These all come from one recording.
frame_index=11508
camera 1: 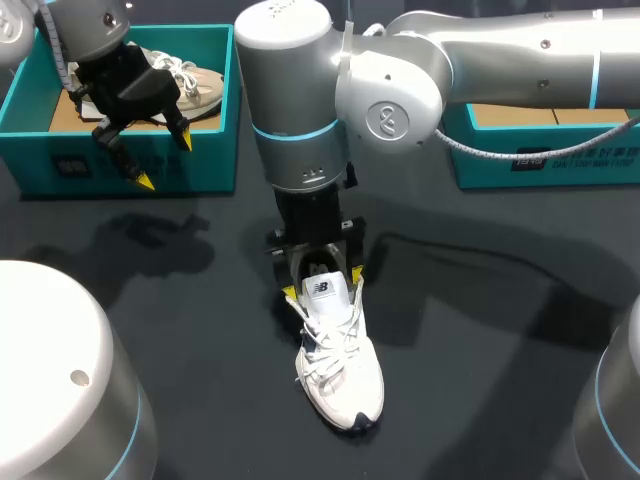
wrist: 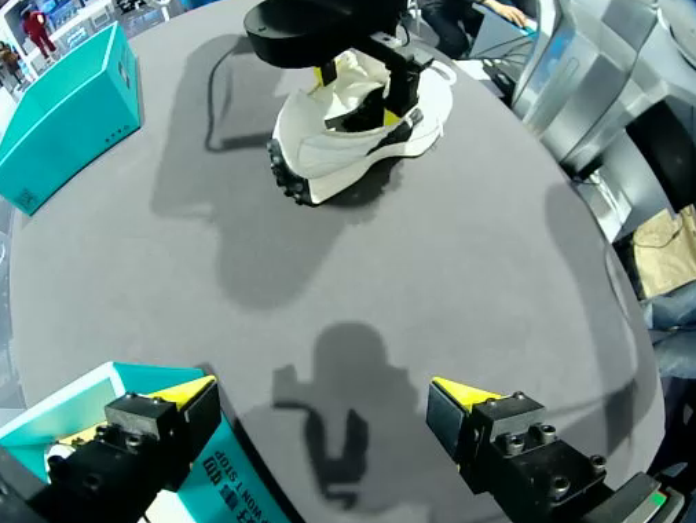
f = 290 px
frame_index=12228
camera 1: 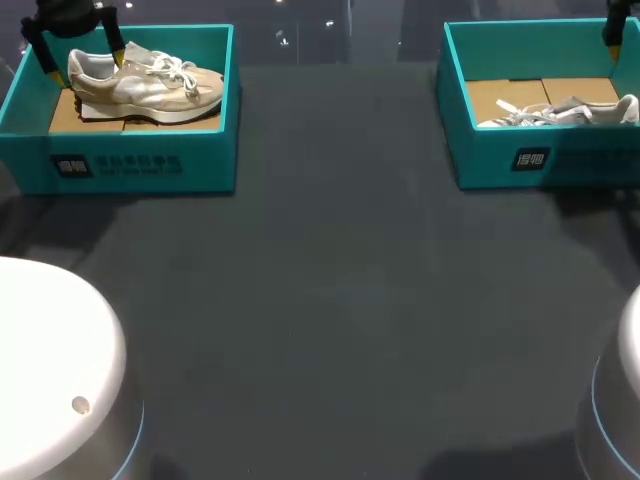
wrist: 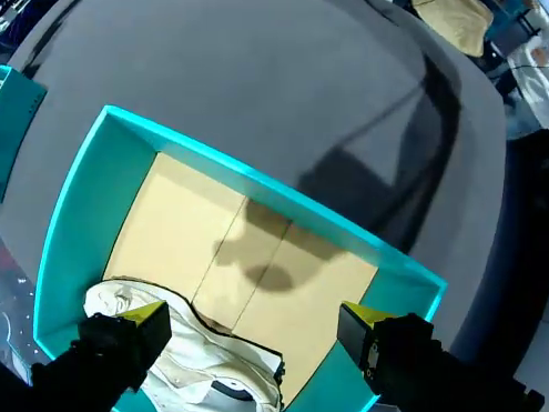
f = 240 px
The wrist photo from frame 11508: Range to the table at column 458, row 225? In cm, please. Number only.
33.4
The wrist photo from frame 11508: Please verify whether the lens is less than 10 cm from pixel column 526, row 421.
Yes
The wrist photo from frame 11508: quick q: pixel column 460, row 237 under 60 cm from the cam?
Yes
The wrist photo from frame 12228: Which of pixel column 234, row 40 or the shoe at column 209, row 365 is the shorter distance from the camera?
shoe at column 209, row 365
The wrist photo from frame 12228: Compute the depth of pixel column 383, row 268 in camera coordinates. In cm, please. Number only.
27.4
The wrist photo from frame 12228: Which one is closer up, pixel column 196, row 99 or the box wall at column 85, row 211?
box wall at column 85, row 211
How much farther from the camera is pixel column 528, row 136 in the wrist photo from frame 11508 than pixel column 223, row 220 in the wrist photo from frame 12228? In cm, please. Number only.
11.5
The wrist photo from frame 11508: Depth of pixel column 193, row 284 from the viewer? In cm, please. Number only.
28.4
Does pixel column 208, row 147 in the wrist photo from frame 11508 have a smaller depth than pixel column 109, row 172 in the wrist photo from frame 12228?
No
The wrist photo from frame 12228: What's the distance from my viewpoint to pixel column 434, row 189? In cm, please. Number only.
33.2
